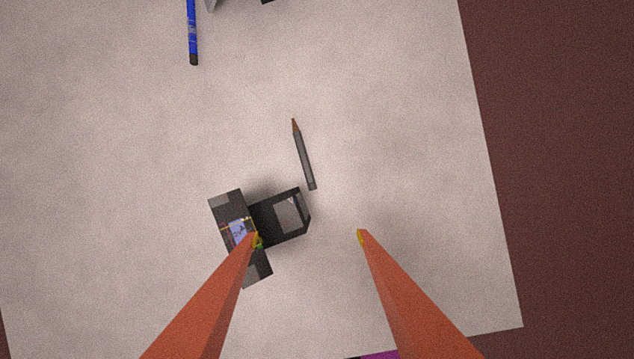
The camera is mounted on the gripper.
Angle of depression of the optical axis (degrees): 88
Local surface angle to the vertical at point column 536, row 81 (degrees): 90
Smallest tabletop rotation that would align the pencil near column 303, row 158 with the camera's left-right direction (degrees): 74
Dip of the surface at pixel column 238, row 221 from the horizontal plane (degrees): 21
